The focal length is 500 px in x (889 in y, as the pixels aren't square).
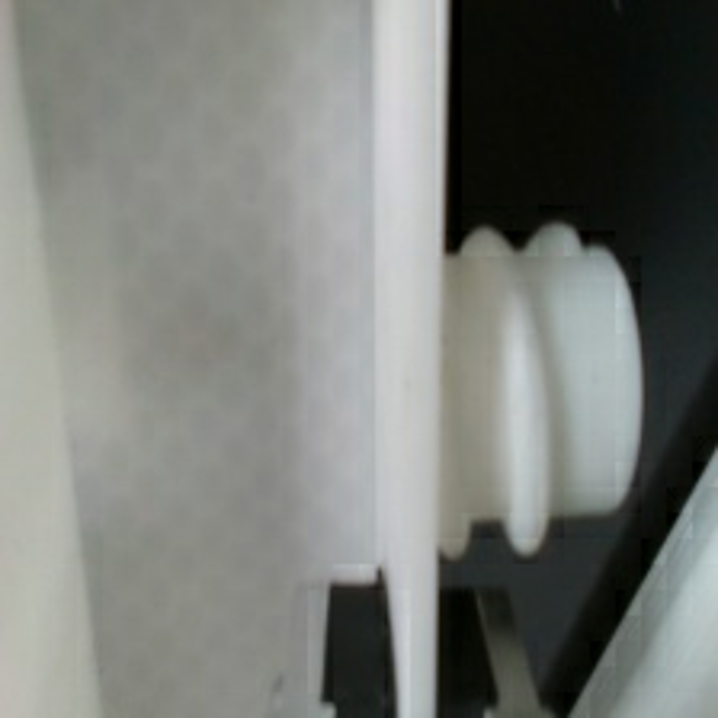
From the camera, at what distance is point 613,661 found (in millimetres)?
109

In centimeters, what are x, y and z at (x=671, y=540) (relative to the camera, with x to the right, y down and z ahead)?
(6.4, 2.2, 10.6)

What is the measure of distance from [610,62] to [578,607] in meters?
0.064

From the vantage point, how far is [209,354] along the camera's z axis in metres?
0.108

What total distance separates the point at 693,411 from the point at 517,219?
0.147 feet

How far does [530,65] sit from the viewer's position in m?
0.090

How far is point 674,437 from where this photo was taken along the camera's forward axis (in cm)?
10.5

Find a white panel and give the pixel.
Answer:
(193, 322)

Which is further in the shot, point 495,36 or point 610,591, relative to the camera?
point 610,591

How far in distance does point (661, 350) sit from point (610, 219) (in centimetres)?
2.0

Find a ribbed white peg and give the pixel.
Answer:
(540,370)

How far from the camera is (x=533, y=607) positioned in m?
0.110

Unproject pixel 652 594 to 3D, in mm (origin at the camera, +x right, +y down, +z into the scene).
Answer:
(60, 28, 106)

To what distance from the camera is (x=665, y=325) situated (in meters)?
0.100

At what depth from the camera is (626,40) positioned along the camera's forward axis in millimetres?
90

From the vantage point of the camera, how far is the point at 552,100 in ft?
0.299

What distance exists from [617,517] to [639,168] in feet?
0.134
